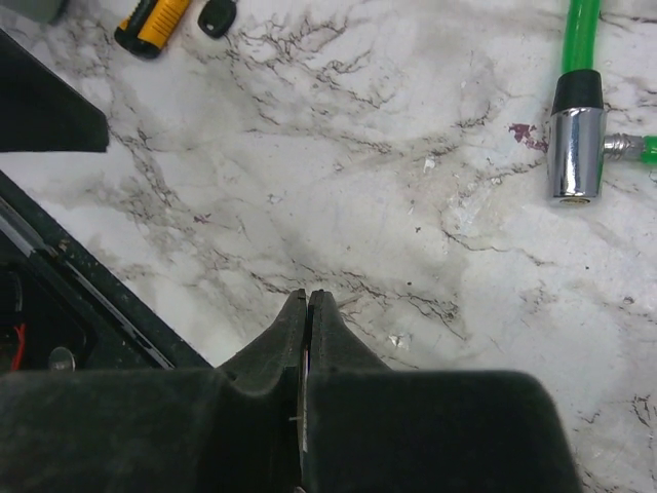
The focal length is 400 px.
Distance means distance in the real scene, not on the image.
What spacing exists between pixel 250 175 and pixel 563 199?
0.580 ft

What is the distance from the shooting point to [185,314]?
0.272 m

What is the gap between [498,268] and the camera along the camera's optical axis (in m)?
0.198

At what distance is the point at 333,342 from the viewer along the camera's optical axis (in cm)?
9.5

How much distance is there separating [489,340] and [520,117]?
0.112 m

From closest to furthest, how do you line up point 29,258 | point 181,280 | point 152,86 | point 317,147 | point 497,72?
1. point 497,72
2. point 317,147
3. point 181,280
4. point 152,86
5. point 29,258

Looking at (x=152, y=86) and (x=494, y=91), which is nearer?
(x=494, y=91)

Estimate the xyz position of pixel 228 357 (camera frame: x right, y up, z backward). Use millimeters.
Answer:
(-66, -69, -256)

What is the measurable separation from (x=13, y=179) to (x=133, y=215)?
0.522 ft

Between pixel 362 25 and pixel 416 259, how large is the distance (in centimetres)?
14.2

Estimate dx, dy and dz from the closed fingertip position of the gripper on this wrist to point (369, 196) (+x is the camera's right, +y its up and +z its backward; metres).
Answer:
(0.027, 0.049, -0.078)

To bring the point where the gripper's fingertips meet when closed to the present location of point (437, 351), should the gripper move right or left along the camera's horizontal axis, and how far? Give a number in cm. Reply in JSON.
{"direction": "right", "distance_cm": 6.0}

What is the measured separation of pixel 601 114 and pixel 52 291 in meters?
0.383

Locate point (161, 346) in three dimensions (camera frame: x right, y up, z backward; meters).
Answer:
(-0.119, -0.068, -0.280)

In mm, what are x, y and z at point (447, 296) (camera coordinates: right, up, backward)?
(59, -24, -206)

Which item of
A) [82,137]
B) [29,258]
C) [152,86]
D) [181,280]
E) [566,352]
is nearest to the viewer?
[82,137]

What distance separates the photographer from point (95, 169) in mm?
318

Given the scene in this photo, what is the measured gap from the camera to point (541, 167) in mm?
194

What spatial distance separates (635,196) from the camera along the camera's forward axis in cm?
17.8

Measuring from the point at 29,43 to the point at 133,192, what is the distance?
0.206 m

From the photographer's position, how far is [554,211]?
0.623 ft

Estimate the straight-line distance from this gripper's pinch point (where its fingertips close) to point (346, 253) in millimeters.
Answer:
84

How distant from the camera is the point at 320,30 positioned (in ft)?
0.810

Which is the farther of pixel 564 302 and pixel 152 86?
pixel 152 86

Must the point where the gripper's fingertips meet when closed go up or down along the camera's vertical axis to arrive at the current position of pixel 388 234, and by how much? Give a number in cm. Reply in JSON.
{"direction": "up", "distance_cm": 2.8}

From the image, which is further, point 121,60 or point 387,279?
point 121,60

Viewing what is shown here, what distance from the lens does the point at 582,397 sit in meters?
0.180
